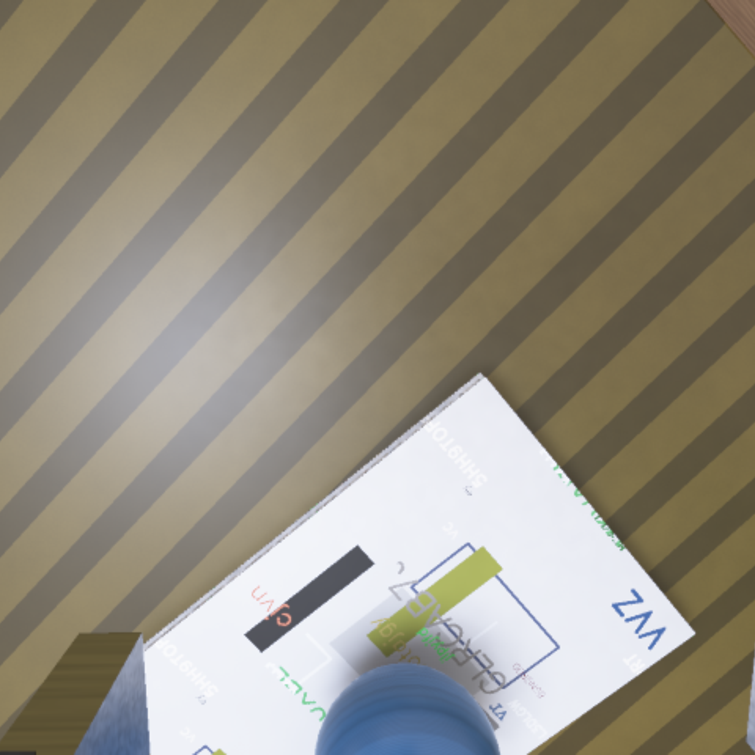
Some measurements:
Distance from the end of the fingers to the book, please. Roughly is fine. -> 158 mm
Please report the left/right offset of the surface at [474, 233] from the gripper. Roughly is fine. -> 32 mm right
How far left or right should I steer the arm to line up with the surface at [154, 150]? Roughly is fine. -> 86 mm left
